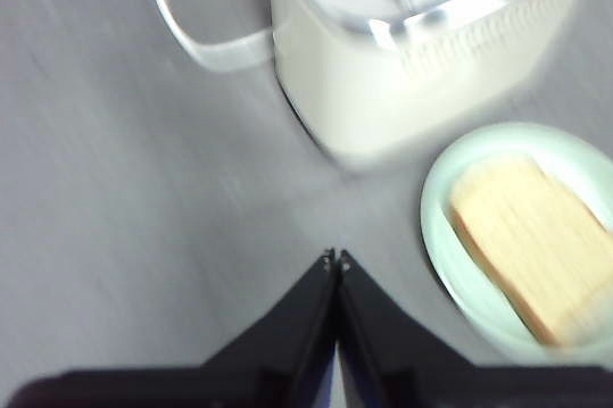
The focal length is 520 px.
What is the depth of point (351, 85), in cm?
37.6
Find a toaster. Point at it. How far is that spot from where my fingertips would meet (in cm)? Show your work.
Where the fingertips would meet: at (335, 267), depth ≈ 13.3 cm
Toaster: at (402, 31), depth ≈ 33.3 cm
Ahead = object depth − fingertip depth = 33.3 − 13.3 = 20.0 cm
Right of the fingertips ≈ 4.3 cm
Down from the fingertips ≈ -11.2 cm
Distance = √(ahead² + right² + down²) = √(20.0² + 4.3² + (-11.2)²) = 23.3 cm
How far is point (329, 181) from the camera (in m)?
0.48
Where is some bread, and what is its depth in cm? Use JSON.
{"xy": [566, 273], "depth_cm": 42.6}
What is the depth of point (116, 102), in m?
0.52
